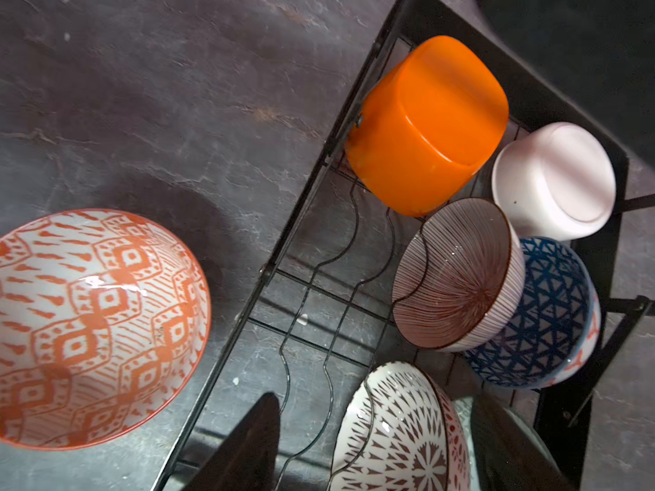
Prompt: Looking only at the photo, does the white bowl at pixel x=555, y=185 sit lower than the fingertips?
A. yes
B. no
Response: B.

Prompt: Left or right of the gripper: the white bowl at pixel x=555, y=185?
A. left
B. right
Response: B.

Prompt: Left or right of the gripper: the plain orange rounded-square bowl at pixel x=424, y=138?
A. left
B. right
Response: B.

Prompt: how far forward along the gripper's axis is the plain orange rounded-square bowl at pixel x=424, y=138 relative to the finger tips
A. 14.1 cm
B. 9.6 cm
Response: A.

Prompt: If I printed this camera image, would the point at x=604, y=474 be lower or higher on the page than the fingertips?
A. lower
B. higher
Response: A.

